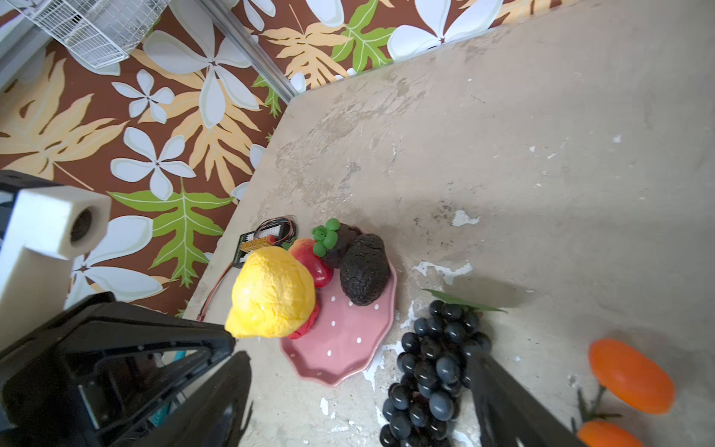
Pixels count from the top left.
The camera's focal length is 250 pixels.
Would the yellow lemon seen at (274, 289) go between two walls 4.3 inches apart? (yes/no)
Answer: yes
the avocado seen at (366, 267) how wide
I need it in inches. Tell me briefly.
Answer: About 2.3 inches across.
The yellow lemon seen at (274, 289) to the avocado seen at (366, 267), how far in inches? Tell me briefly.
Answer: Looks like 5.8 inches.
